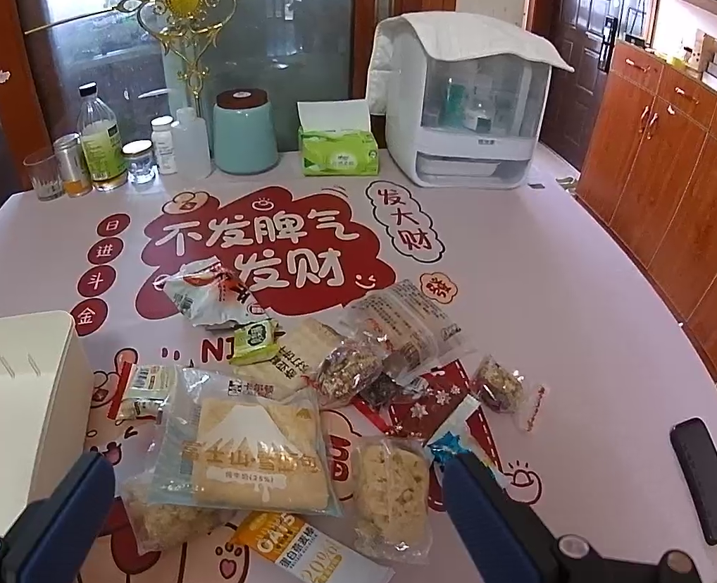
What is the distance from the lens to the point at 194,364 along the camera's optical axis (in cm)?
41.0

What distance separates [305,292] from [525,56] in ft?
1.655

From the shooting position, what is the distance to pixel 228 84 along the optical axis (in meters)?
0.704

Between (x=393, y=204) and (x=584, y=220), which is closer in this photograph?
(x=393, y=204)

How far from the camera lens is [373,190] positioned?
0.701 m

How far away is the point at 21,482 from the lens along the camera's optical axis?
27.8 cm

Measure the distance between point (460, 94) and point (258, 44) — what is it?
0.360 m

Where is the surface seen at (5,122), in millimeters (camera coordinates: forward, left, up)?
(563, 637, 348)

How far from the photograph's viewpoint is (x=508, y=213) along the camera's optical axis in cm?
69.6

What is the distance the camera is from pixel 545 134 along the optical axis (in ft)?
10.040

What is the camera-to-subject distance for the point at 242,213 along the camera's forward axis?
24.42 inches

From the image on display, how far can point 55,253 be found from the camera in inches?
20.68

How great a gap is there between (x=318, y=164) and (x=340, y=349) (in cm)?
41.0

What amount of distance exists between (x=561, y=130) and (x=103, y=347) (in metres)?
3.340

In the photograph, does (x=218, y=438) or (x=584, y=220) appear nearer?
(x=218, y=438)

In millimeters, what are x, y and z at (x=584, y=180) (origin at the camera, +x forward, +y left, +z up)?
(2131, -1290, 637)

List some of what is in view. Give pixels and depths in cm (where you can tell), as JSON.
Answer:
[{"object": "silver pouch", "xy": [206, 297], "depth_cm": 42.0}, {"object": "black phone", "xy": [703, 487]}, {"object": "nut mix bag", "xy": [351, 367], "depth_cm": 37.0}, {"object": "large Mount Fuji bread bag", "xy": [251, 455], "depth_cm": 30.6}]

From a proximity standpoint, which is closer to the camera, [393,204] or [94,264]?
[94,264]
